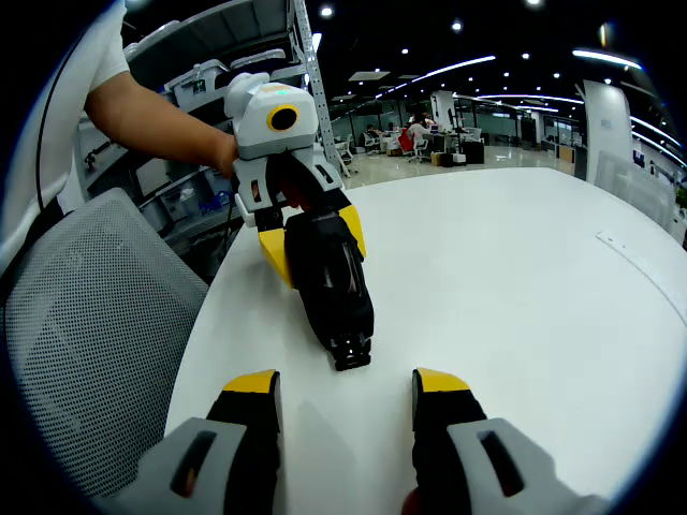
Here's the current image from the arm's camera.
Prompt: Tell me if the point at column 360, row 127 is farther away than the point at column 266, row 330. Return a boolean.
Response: true

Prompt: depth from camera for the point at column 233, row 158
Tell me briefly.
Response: 20.6 cm or so.

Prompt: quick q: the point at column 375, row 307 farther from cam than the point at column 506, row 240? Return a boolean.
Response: false

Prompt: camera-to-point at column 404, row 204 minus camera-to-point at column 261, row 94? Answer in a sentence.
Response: It's 25.0 cm deeper.

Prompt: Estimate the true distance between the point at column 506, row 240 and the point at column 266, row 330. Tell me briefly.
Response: Roughly 28.8 cm.

